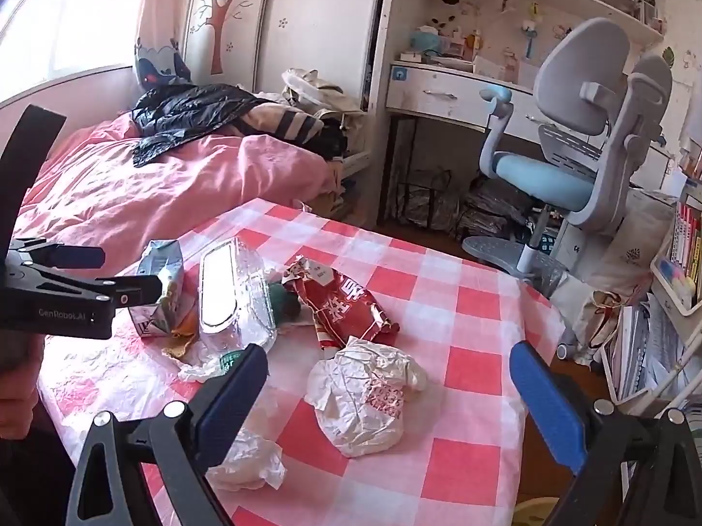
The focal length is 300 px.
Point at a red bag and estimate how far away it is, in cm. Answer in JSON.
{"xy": [344, 312], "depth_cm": 27.2}
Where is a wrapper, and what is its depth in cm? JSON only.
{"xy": [363, 399], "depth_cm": 19.6}
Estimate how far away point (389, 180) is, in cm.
122.9
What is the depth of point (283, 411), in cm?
19.6
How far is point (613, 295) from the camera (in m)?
0.626
